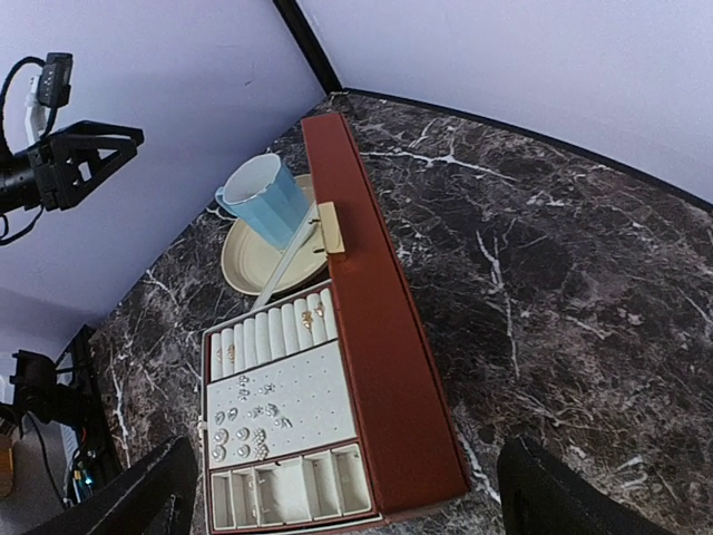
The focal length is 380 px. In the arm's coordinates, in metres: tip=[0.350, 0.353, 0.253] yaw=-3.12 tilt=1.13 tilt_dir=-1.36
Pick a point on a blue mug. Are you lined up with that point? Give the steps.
Blue mug: at (261, 194)
Where the gripper would land, going straight down: (374, 470)
Error right in the image: about -0.149 m
Error up in the image: about 0.294 m
Image right, in the arm's axes = (cos(yaw), sin(yaw)) = (cos(-3.12), sin(-3.12)) = (-1.000, -0.022)
Image up, in the arm's axes = (-sin(yaw), cos(yaw)) = (0.022, -1.000)
Move = error right * image right + error up * image up = -0.149 * (-1.000, -0.022) + 0.294 * (0.022, -1.000) = (0.155, -0.291) m
Target = tip + move = (0.350, 0.353) + (0.155, -0.291) = (0.505, 0.062) m
Distance to move = sqrt(0.155^2 + (-0.291)^2) = 0.330 m
Lined up (within 0.02 m)? 0.330 >= 0.02, so no
